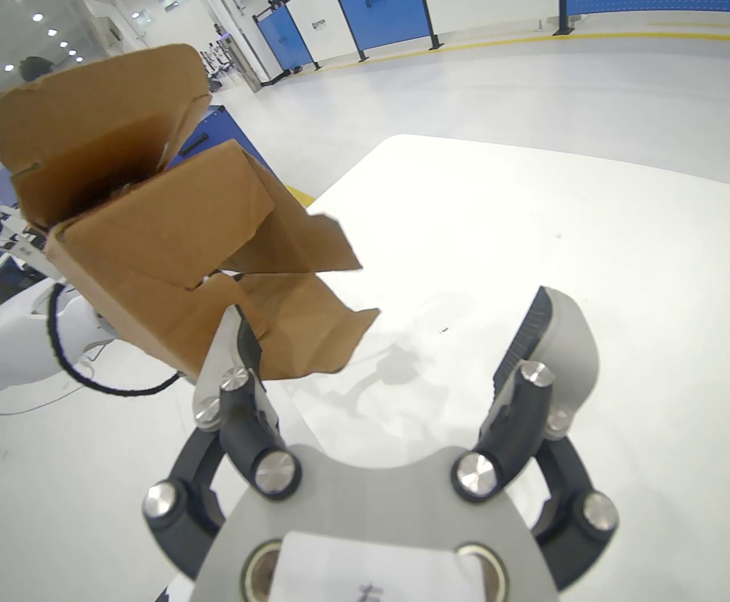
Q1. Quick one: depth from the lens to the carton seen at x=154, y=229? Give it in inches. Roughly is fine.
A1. Roughly 4 in from the viewpoint.

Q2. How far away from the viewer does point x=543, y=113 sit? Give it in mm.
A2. It's about 1663 mm away.

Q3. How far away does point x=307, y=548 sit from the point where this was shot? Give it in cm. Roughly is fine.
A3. Estimated at 5 cm.

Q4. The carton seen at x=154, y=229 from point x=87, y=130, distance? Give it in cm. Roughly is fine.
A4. I get 4 cm.

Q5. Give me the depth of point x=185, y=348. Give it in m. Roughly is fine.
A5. Depth: 0.11 m.

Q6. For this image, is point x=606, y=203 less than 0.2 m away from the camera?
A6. no

